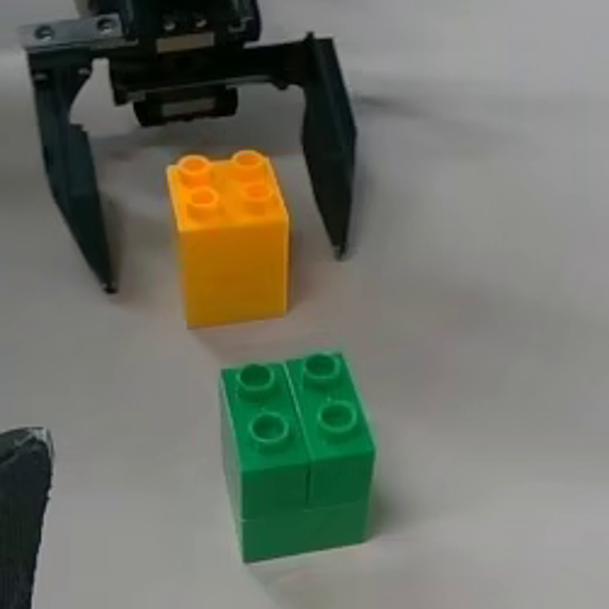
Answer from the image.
the green cube at (297, 454) width across: 3 centimeters
